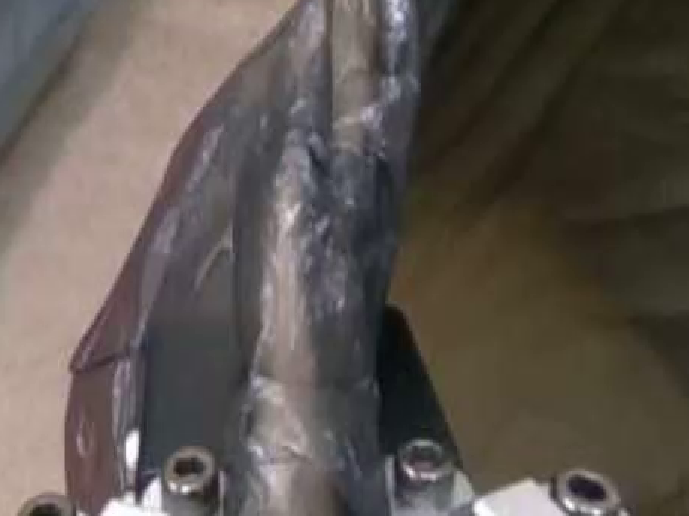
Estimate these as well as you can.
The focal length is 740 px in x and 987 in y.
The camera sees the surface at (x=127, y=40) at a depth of 1051 mm.
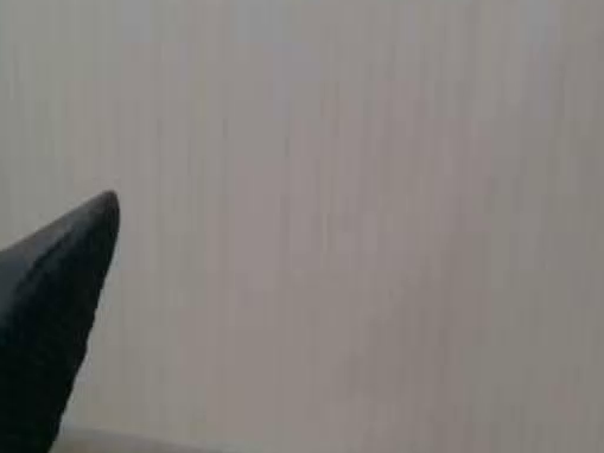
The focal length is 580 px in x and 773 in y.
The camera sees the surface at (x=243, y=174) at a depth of 831 mm.
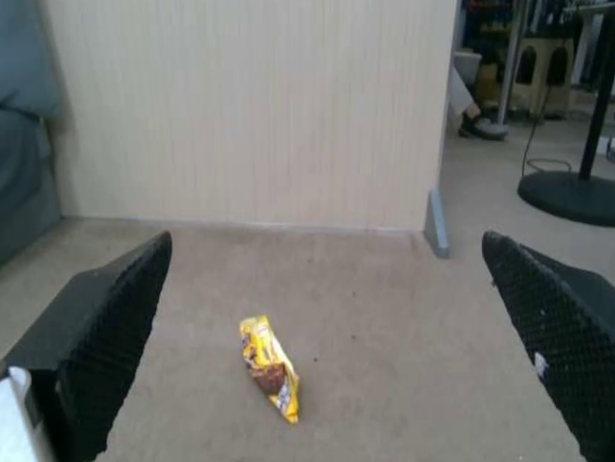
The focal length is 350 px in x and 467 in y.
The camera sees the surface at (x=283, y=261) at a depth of 997 mm.
